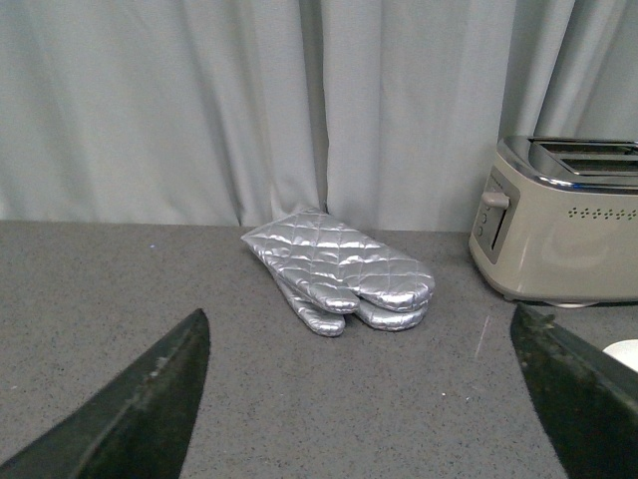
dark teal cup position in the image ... not found
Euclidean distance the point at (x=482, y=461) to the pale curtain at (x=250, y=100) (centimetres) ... 52.8
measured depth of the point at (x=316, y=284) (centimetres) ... 49.1
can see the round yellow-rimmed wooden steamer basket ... NO
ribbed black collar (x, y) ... not in frame
